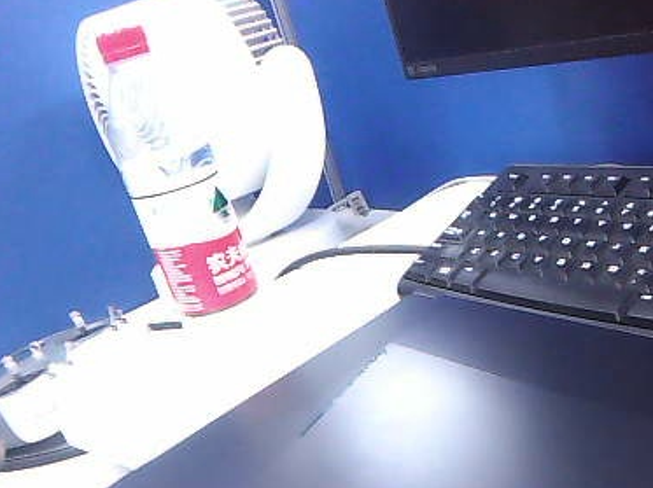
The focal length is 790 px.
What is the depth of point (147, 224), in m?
0.547
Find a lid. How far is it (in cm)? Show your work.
Location: (123, 44)
Opposite edges: (100, 50), (146, 38)
Size in the image = √((146 − 100)² + (50 − 38)²) = 48 px
Actual size ≈ 2.9 cm
Distance from the camera = focal length × actual size ÷ size in the image = 790 × 2.9 ÷ 48 = 47.7 cm
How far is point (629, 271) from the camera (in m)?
0.461
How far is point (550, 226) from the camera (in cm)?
53.5
